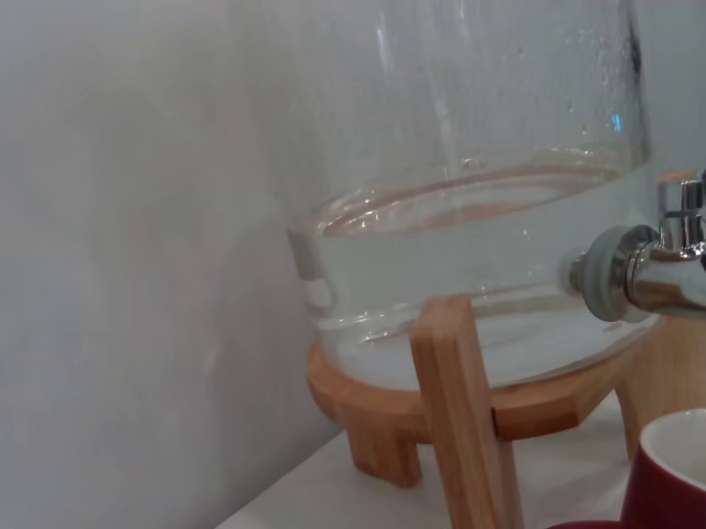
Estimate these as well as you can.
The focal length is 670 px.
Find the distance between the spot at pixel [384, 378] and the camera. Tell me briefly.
The camera is separated from the spot at pixel [384, 378] by 0.258m.
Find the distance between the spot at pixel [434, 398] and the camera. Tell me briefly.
The camera is separated from the spot at pixel [434, 398] by 0.200m.
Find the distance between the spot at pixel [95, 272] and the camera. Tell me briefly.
The camera is separated from the spot at pixel [95, 272] by 0.331m.
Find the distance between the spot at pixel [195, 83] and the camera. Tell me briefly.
The camera is separated from the spot at pixel [195, 83] by 0.368m.
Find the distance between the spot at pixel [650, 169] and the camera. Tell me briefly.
The camera is separated from the spot at pixel [650, 169] by 0.240m.
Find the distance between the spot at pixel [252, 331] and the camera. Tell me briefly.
The camera is separated from the spot at pixel [252, 331] by 0.404m.
